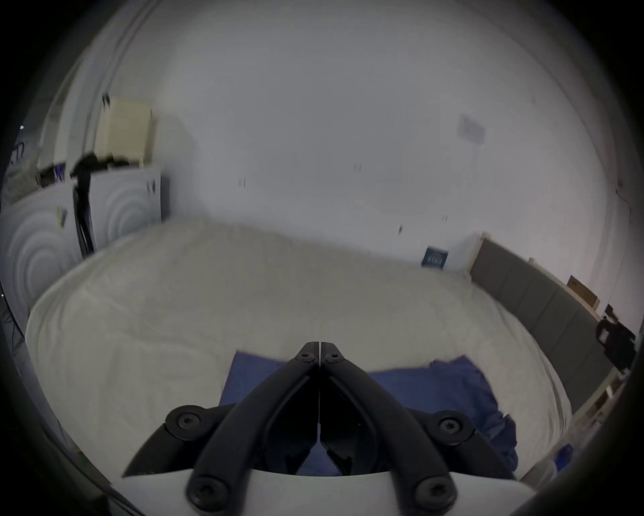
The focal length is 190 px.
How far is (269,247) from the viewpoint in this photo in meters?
0.85

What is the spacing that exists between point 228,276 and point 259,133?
841 millimetres

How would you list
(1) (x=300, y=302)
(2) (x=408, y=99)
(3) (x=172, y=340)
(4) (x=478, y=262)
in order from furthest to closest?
(4) (x=478, y=262) → (2) (x=408, y=99) → (1) (x=300, y=302) → (3) (x=172, y=340)

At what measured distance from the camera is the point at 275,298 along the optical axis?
1.763ft

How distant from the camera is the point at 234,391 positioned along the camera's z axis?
0.867 ft

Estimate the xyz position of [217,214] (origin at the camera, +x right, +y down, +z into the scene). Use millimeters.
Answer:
(-679, -286, 1099)

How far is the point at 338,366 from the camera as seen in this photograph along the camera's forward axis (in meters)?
0.08

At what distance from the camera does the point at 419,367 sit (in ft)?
1.30

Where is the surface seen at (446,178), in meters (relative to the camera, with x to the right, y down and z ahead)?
(0.747, -0.485, 0.931)

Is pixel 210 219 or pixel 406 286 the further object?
pixel 210 219

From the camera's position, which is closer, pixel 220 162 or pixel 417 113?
pixel 417 113

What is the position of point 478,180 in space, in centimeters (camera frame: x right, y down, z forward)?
(102.0, -51.1, 90.3)

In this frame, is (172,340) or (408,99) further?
(408,99)

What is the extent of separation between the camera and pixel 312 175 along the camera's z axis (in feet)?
3.24

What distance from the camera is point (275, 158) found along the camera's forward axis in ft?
3.15

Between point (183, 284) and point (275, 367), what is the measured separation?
0.37 m

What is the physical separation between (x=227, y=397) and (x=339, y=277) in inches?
22.27

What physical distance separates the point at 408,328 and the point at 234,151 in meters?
1.23

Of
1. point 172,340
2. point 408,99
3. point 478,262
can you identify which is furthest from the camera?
point 478,262

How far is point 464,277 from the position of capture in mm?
1041

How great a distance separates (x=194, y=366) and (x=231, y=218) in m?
1.00

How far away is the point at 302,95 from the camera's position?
80.4cm

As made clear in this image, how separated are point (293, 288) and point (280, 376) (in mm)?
540
